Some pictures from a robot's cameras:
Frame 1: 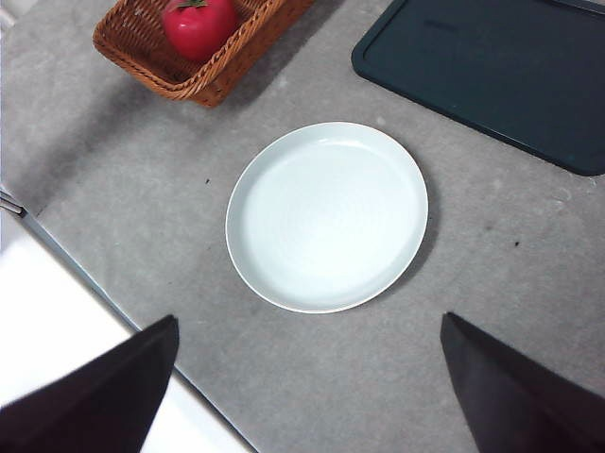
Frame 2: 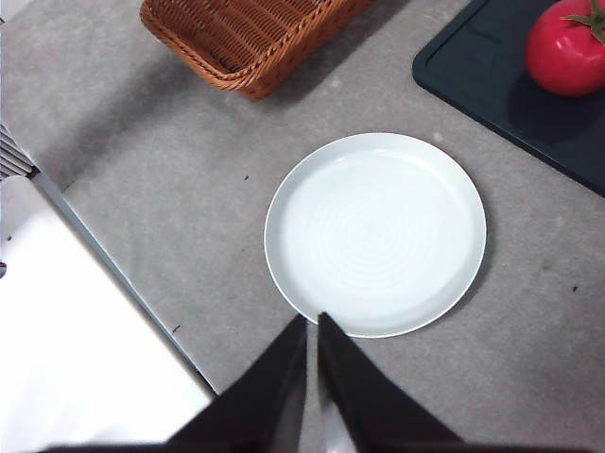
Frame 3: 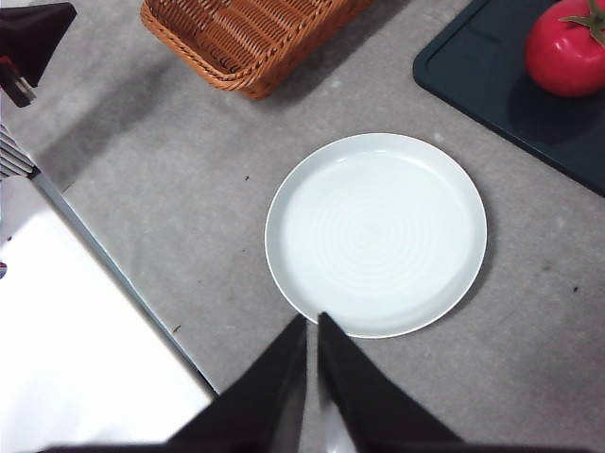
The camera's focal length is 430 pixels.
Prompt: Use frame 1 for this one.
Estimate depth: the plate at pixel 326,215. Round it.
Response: 0.39 m.

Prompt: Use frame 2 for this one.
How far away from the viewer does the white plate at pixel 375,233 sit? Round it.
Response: 0.37 m.

